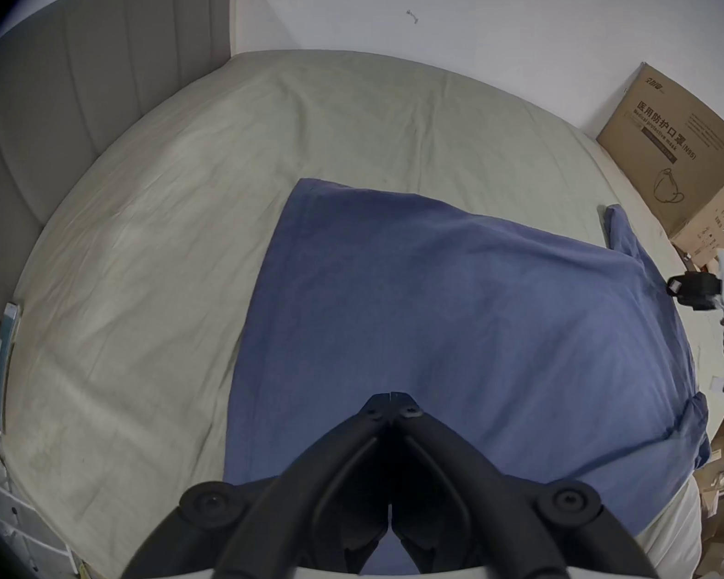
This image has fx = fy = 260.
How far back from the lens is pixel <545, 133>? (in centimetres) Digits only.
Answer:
48.3
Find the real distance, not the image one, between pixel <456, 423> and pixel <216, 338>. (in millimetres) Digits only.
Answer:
171
